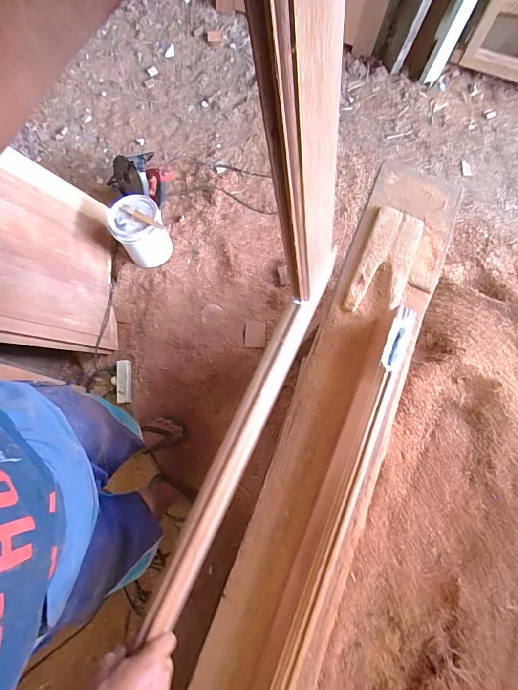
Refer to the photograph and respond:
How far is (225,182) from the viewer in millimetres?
1554

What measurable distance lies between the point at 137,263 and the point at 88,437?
3.097 ft

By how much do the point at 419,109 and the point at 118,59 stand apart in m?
1.450

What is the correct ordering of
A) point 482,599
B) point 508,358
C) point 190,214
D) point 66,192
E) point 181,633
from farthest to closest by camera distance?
point 190,214 > point 66,192 > point 181,633 > point 508,358 > point 482,599

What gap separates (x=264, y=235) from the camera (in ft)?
4.909

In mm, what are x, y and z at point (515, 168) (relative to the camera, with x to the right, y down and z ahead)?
(1141, -786, 1583)

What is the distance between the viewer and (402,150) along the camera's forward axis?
63.64 inches

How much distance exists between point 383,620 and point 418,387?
0.452m

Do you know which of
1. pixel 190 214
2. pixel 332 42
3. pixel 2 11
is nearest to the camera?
pixel 2 11

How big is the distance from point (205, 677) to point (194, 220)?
4.644 ft

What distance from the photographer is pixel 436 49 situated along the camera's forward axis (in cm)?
160.4

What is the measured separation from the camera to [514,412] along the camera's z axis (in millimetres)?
784

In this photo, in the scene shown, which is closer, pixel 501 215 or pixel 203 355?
pixel 203 355

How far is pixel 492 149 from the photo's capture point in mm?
1604

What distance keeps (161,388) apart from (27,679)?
98.4 centimetres

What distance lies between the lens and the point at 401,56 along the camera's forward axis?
5.375 feet

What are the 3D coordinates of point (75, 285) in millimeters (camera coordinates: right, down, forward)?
(-644, -209, 1251)

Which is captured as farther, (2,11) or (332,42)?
(332,42)

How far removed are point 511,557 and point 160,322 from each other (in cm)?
121.2

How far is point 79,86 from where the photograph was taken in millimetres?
1692

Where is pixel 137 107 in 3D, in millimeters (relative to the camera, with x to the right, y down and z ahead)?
(-577, -1128, 1683)

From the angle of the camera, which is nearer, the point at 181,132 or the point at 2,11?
the point at 2,11

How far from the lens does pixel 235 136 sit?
163.7 centimetres
